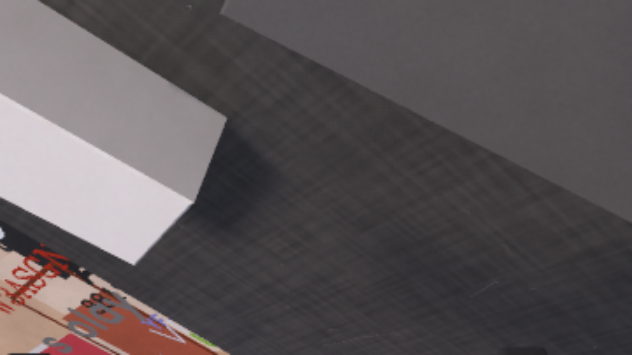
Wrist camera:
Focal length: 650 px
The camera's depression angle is 42 deg.
